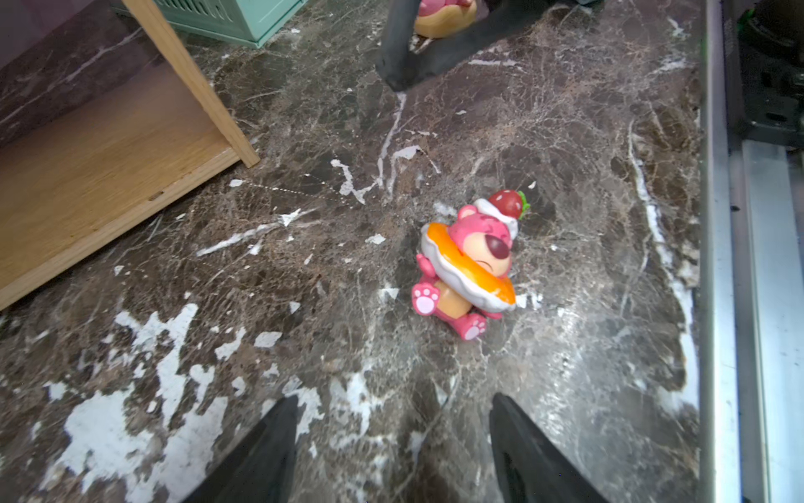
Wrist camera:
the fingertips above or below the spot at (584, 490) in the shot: Above
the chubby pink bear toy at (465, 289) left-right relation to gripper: Right
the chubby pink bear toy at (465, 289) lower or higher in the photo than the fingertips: Higher
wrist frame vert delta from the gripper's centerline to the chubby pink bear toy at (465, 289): Up by 0.020 m
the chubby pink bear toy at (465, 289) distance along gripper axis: 0.038 m
